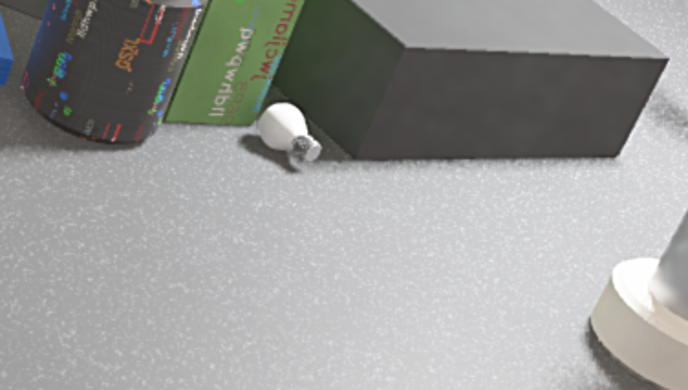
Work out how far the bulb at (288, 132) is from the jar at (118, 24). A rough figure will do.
They're about 14 cm apart.

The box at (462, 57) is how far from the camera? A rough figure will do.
I'd estimate 106 cm.

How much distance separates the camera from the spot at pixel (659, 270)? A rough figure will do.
Close to 97 cm.

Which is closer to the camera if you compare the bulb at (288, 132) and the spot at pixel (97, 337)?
The spot at pixel (97, 337) is nearer.

